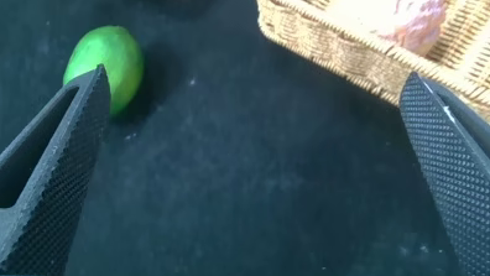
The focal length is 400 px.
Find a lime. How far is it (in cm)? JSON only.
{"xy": [108, 47], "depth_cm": 32.9}
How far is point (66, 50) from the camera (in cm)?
41.6
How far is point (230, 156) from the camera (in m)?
0.320
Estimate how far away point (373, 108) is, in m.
0.311
